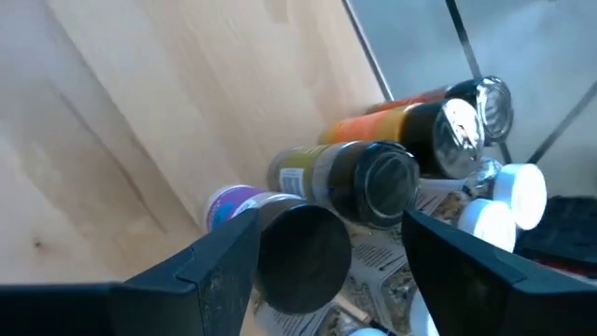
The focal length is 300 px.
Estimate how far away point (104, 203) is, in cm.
21.7
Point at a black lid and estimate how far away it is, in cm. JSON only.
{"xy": [386, 169], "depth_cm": 14.6}
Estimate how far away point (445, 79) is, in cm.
158.6
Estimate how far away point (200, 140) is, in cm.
20.6
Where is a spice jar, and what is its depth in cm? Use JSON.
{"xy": [303, 265], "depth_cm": 11.9}
